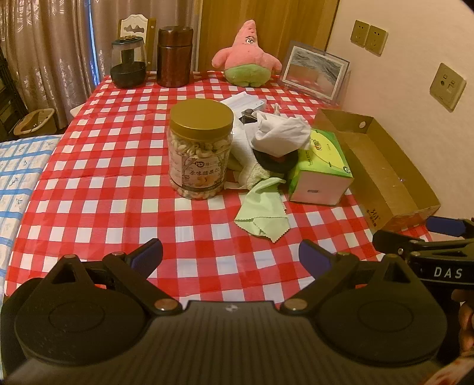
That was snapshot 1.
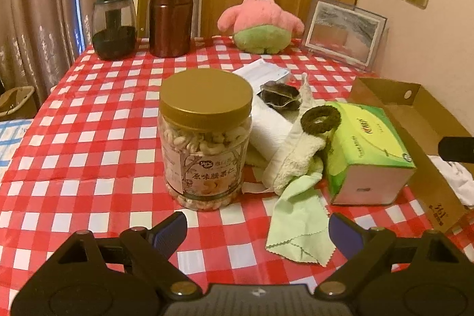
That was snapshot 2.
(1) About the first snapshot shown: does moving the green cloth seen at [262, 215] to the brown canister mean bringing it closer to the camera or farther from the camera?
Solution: Farther.
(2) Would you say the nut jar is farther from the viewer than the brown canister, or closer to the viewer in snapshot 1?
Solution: Closer.
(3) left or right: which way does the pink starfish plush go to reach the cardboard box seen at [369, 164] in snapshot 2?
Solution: Right.
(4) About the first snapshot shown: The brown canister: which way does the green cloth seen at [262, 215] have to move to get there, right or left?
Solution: Left.
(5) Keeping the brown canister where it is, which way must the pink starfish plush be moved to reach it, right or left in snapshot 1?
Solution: Left.
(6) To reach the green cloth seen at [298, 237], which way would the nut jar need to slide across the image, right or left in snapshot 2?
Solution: Right.
